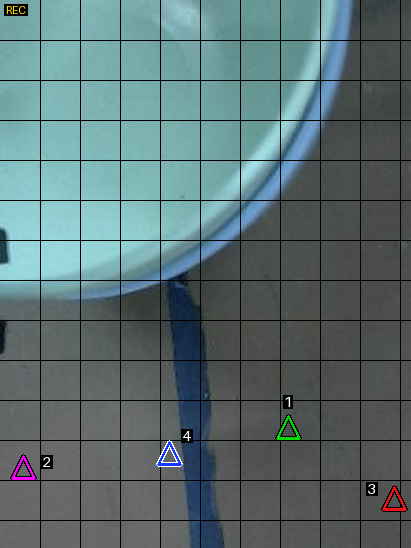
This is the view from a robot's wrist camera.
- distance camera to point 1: 0.217 metres
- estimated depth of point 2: 0.241 metres
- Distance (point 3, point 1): 0.035 metres
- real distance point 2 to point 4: 0.049 metres
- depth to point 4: 0.227 metres
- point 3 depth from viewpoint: 0.207 metres
